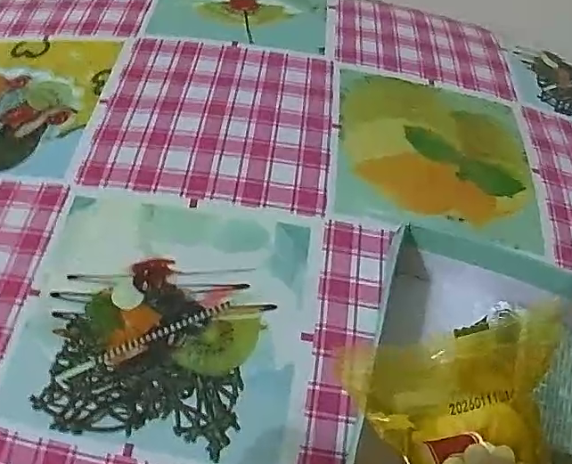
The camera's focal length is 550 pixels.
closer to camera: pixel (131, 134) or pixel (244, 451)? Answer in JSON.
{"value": "pixel (244, 451)"}
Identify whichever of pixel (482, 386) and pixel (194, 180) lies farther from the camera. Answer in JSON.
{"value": "pixel (194, 180)"}
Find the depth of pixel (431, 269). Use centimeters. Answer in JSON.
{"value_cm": 23.4}
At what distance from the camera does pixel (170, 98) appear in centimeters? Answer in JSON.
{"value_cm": 29.4}
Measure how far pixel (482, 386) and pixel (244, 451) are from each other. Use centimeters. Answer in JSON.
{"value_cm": 8.8}
